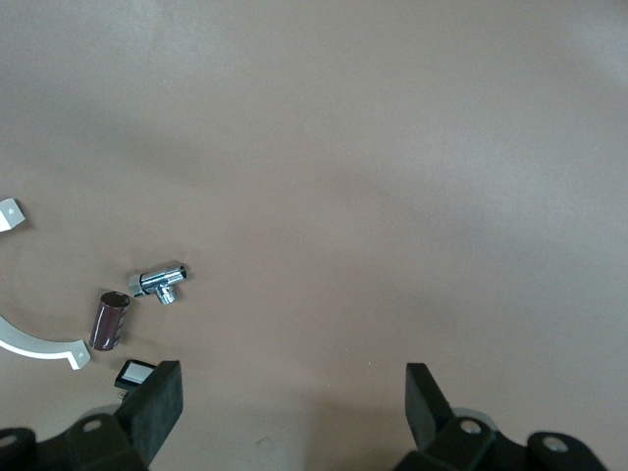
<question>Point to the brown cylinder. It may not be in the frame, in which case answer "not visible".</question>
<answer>(110, 320)</answer>
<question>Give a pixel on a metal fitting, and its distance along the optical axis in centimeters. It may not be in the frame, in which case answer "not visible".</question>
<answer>(160, 284), 41 cm</answer>
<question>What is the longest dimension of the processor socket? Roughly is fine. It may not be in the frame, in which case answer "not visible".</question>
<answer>not visible</answer>
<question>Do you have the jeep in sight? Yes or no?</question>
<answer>No.</answer>
